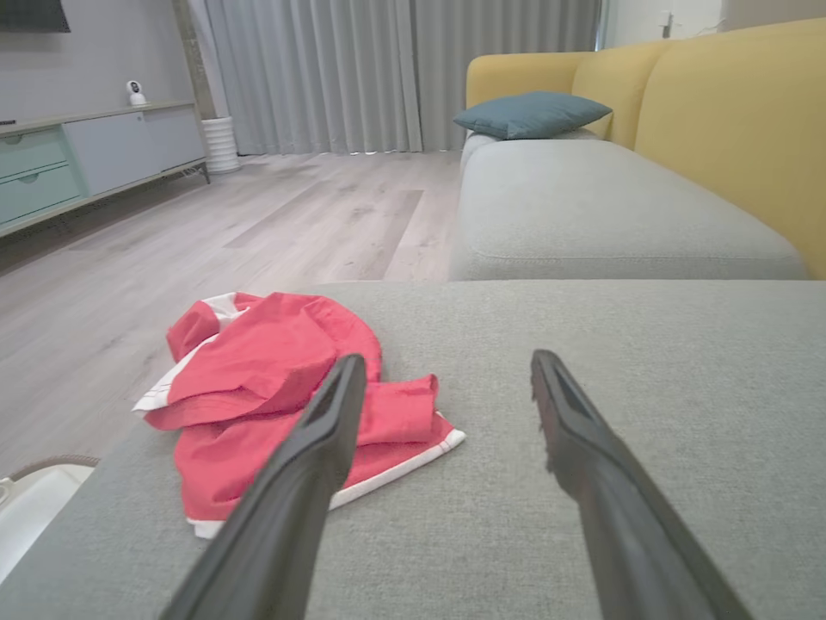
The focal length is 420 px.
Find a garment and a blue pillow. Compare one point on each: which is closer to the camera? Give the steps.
Garment: pixel (257, 345), depth: about 33.9 cm
Blue pillow: pixel (536, 114), depth: about 159.0 cm
Depths: 33.9 < 159.0
Answer: garment
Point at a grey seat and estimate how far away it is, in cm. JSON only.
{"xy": [578, 212], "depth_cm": 73.0}
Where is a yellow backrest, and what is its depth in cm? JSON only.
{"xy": [822, 117], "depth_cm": 65.4}
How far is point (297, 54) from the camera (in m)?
3.343
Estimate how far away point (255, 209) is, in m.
2.197
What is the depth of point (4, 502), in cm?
52.0
